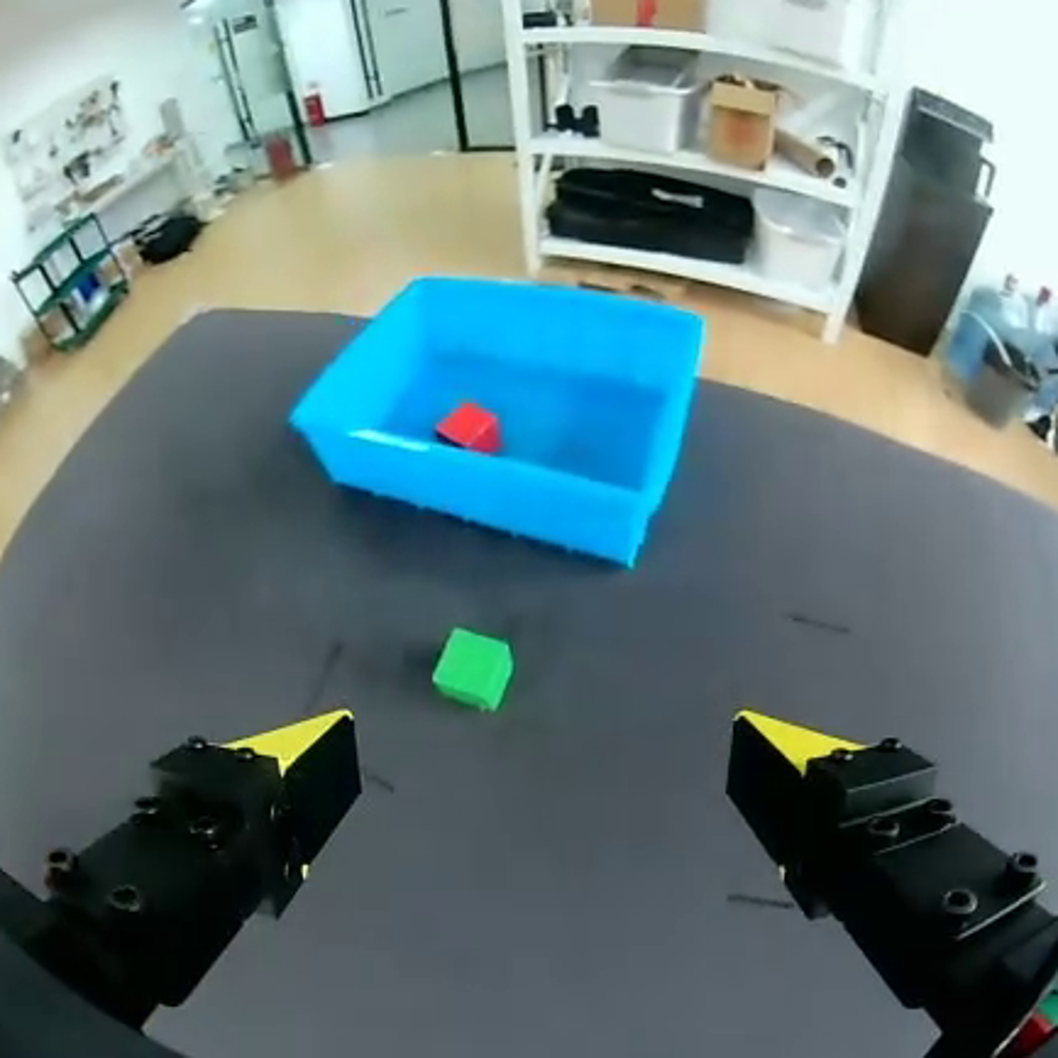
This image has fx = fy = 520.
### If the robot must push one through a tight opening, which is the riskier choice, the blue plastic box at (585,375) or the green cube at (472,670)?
the blue plastic box

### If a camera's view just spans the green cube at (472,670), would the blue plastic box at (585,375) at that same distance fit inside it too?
no

